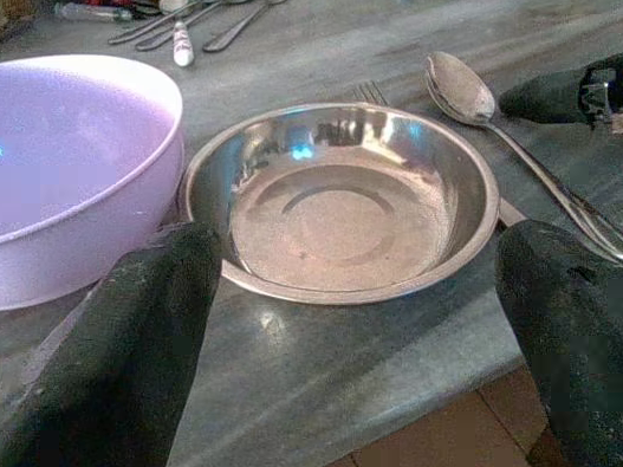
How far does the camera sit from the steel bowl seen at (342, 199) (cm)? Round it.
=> 25 centimetres.
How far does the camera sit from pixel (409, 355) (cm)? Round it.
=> 18 centimetres.
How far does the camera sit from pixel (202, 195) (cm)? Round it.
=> 22 centimetres.
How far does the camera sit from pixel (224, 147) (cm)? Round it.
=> 24 centimetres.
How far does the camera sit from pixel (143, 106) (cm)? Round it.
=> 23 centimetres.
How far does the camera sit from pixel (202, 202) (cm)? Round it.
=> 22 centimetres.
